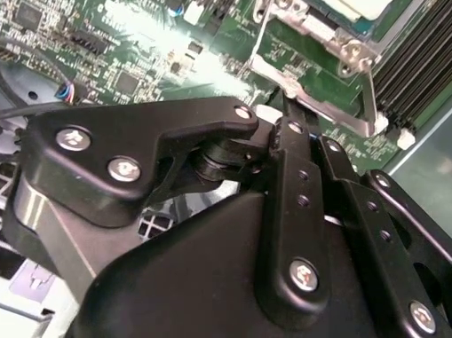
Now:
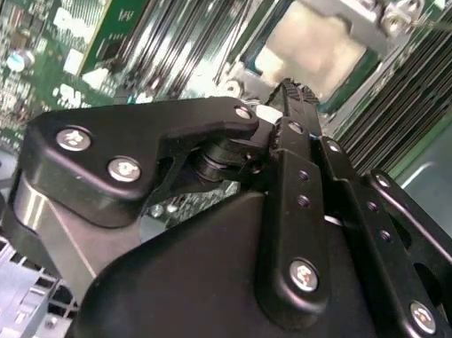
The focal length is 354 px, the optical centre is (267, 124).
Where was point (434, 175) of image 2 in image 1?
out of view
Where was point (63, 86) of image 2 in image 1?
[108, 2]
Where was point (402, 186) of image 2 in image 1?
[450, 112]
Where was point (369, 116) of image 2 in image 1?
[420, 35]
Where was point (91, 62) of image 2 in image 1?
out of view
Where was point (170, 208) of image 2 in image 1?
hidden
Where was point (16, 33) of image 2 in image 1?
out of view
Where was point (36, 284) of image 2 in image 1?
hidden
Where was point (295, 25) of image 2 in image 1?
out of view
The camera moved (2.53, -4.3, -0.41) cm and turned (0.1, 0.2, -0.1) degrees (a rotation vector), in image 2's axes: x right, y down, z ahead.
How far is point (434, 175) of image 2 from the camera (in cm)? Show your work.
Same point in image 1: out of view, so can't triangulate
Depth ≈ 19.2 cm
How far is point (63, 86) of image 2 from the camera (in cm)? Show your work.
Same point in image 1: (108, 2)
Lens distortion: small
With the camera's turn undone = (108, 2) rotated by (-0.1, -0.2, 0.1) degrees = (107, 2)
Disparity in y = 2 - 86 = -84 px
Pixels from centre = 2 - 124 = -122 px
Depth = (focal length × move down - pixels from centre × move ahead) / disparity = (354 × (-4.3) - (-122) × (-0.41)) / (-84) = (-1522.2 - 50.02) / (-84) = -1572.22 / (-84) = 18.7 cm
